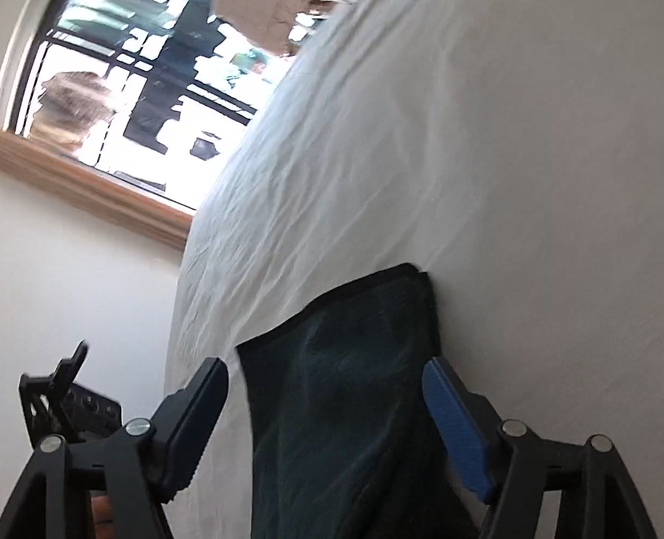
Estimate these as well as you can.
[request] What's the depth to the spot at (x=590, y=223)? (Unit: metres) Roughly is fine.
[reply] 0.16
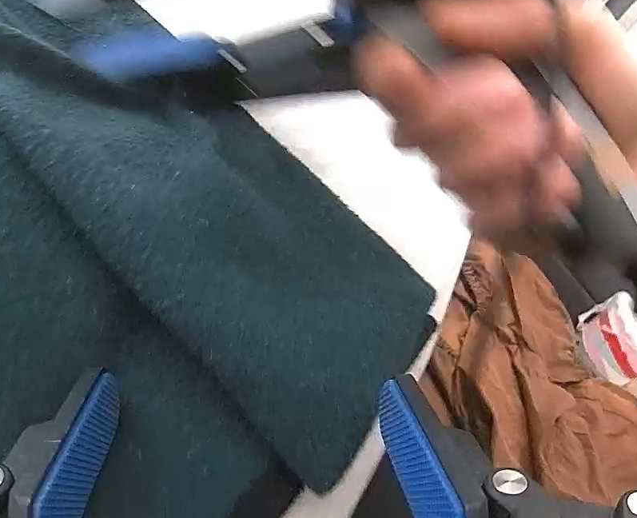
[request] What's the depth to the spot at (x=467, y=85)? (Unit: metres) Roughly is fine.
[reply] 0.12
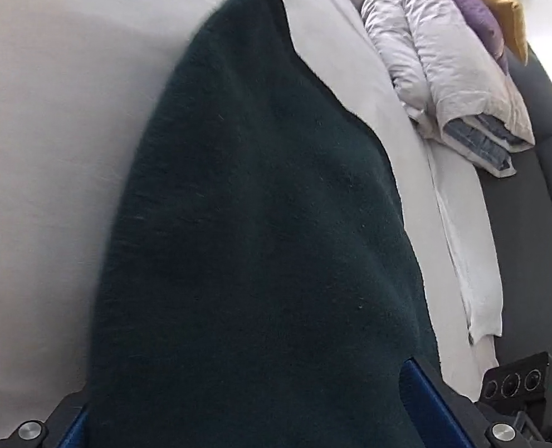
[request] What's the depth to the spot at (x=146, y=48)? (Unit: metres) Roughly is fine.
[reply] 0.20
